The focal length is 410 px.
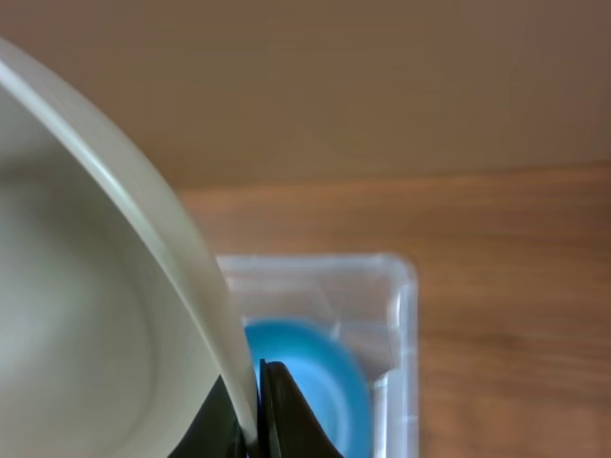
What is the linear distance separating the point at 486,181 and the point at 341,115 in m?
0.210

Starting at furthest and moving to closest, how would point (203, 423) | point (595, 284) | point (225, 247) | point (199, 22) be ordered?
point (225, 247), point (595, 284), point (199, 22), point (203, 423)

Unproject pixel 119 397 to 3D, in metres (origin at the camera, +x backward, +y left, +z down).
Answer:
(-0.138, 0.065, 0.059)

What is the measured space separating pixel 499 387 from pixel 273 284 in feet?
0.803

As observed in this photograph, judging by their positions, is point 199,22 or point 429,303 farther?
point 429,303

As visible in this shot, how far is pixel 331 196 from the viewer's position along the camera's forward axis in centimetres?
61.2

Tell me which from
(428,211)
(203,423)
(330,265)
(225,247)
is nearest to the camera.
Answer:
(203,423)

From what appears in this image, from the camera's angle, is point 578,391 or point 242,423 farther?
point 578,391

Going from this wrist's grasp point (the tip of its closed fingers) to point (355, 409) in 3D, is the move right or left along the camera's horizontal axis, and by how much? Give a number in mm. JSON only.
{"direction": "right", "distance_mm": 59}

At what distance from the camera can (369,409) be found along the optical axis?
0.417 metres

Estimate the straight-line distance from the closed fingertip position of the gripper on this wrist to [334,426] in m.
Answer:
0.359

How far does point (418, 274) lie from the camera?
513mm

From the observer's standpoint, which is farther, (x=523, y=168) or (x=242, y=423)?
(x=523, y=168)

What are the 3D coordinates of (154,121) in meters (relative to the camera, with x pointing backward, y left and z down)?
(-0.570, 0.216, -0.154)

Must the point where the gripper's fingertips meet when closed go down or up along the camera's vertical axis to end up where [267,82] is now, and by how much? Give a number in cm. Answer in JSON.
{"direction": "up", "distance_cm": 20.9}

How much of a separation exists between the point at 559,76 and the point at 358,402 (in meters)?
0.387

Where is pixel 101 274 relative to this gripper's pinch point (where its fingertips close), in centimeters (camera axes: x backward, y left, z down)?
(-4.4, 6.2, -1.9)

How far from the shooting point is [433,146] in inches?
21.66

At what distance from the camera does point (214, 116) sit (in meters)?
0.546

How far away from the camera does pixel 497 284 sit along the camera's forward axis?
1.586ft

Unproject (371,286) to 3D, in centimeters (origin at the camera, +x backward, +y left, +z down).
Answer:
(-41.2, -6.3, 5.7)

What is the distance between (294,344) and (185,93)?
339 mm

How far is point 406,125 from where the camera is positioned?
0.523m

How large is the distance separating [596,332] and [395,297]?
0.222 m

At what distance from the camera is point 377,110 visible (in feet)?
1.666

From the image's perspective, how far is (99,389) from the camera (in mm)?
138

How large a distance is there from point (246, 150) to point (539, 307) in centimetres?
41.0
